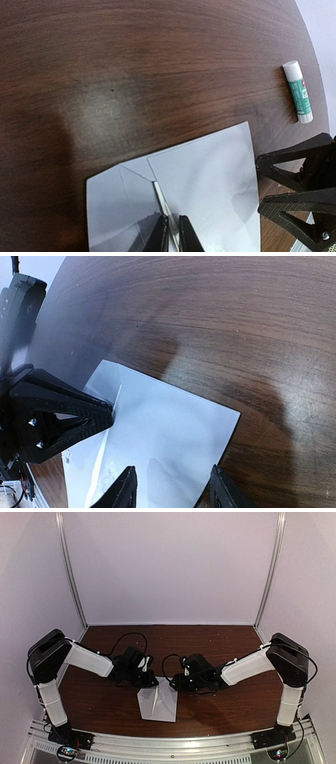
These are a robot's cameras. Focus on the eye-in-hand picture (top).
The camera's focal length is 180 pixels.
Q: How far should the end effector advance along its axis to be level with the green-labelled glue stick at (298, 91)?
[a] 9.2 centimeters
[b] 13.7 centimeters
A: b
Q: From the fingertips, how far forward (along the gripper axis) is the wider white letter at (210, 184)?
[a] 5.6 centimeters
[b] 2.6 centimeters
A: b
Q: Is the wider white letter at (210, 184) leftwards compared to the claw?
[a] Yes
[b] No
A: b
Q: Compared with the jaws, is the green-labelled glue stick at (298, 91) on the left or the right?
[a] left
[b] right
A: b
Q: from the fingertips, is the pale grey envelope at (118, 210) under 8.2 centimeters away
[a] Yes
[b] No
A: a
